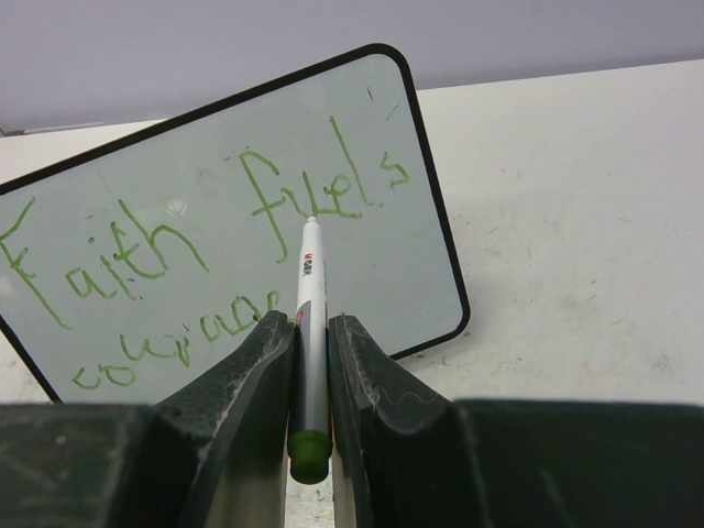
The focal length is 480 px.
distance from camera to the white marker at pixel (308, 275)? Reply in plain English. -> 16.7 centimeters, roughly.
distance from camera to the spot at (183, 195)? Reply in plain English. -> 28.7 centimeters, roughly.
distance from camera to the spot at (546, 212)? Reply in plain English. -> 45.0 centimeters, roughly.
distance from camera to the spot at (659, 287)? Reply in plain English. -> 38.1 centimeters, roughly.
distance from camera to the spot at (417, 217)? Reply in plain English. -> 32.0 centimeters, roughly.
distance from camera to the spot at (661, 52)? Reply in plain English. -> 55.5 centimeters, roughly.
